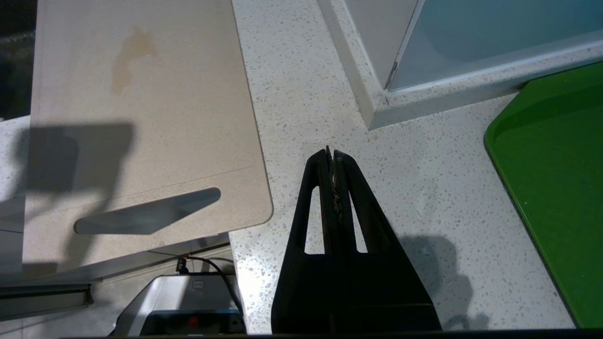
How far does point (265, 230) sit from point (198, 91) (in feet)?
0.610

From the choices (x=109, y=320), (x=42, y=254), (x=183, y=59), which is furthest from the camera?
(x=109, y=320)

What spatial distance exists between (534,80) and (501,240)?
0.175 metres

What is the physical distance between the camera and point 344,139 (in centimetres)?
33.0

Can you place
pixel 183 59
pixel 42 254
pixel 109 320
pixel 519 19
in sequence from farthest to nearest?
pixel 109 320 → pixel 183 59 → pixel 42 254 → pixel 519 19

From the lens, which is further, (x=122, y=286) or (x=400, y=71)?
(x=122, y=286)

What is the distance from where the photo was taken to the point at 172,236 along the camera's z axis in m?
0.299

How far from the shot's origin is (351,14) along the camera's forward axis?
0.313 metres

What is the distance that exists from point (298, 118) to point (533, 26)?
233mm

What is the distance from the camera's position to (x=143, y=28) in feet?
1.280

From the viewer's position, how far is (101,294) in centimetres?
106.1

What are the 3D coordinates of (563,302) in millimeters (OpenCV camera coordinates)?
(245, 123, 273)

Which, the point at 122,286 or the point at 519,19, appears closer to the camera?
the point at 519,19

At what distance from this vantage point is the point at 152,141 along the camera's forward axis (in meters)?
0.338

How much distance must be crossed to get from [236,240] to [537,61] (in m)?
0.362

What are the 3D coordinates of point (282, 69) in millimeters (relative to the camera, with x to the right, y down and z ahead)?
(-23, -122, 364)

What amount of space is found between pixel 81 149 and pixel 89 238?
0.344 ft

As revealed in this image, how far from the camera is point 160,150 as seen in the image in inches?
13.14

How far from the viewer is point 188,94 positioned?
0.356 meters

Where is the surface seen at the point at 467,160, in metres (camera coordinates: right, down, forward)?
(0.178, -0.010, 0.317)

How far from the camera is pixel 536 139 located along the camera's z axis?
322 mm

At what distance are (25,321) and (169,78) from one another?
1220 mm
